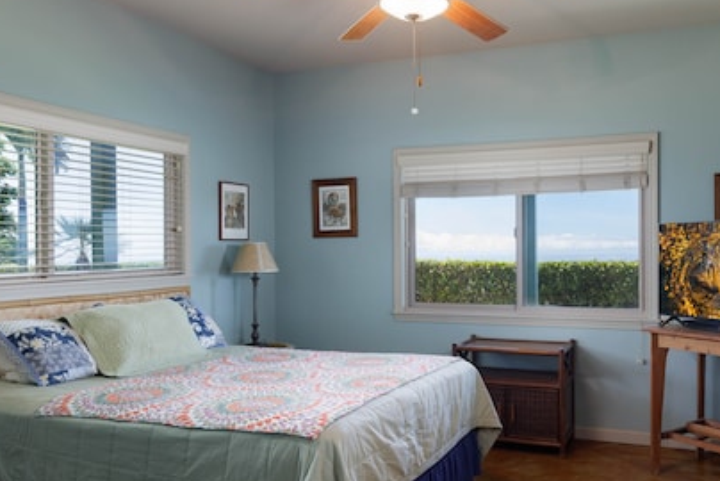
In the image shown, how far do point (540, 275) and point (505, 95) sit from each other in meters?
1.27

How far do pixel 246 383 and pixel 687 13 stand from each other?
10.5 ft

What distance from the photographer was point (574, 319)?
4.02 m

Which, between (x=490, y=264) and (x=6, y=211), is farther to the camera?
(x=490, y=264)

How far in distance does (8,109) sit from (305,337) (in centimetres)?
254

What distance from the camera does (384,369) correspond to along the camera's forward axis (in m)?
2.98

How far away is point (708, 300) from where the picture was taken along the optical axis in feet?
10.7

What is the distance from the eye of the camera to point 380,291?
468 cm

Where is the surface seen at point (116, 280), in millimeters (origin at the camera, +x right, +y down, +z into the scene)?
(-1360, 235, 3712)

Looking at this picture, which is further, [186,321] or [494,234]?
[494,234]

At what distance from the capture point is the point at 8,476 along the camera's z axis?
250 cm

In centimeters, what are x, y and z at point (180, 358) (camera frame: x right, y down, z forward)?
(-92, 62, 334)

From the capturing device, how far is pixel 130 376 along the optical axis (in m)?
3.01

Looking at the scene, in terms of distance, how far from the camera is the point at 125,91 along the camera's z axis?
3829mm

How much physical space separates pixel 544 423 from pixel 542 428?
4cm

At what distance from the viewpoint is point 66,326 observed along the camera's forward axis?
3128mm

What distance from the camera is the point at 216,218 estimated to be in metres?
4.48

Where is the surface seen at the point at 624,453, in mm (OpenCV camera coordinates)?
(1663, 1340, 3695)

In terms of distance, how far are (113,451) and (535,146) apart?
3109 mm

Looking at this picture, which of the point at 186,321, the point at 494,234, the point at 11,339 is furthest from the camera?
the point at 494,234

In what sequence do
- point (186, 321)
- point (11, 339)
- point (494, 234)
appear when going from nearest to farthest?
point (11, 339), point (186, 321), point (494, 234)

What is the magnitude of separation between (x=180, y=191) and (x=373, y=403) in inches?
94.5

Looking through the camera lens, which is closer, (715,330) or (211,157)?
(715,330)
